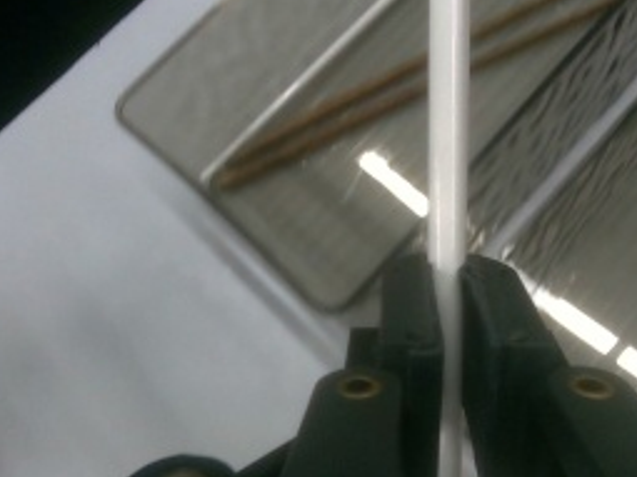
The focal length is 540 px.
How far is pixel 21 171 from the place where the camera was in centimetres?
38.2

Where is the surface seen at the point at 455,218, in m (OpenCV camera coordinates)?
(0.022, -0.003, 0.085)

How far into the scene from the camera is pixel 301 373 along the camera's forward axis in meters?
0.26

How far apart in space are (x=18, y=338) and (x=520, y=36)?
0.33 meters

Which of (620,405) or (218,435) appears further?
(218,435)

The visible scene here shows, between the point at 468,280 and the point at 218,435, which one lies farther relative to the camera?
the point at 218,435

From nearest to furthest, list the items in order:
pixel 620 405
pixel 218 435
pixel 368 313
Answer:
pixel 620 405 < pixel 368 313 < pixel 218 435

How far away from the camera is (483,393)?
75mm

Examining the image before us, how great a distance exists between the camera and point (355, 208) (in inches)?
11.19

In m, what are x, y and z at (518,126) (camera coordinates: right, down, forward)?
(0.072, -0.041, 0.189)

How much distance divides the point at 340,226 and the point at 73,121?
209 millimetres

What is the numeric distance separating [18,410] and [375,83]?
26.1cm

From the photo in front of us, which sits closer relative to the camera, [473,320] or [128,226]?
[473,320]

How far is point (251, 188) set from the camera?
1.026 feet

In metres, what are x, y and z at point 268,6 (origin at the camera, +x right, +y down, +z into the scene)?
(-0.024, -0.117, 0.284)

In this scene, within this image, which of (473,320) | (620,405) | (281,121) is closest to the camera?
(620,405)

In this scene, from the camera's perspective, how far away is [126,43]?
0.40m

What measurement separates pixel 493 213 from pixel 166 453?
0.19m

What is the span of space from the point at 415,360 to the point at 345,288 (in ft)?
0.64

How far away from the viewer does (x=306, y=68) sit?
0.32 m

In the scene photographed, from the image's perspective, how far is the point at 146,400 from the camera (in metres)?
0.29

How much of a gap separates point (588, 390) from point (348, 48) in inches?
11.48

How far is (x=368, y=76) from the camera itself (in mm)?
314
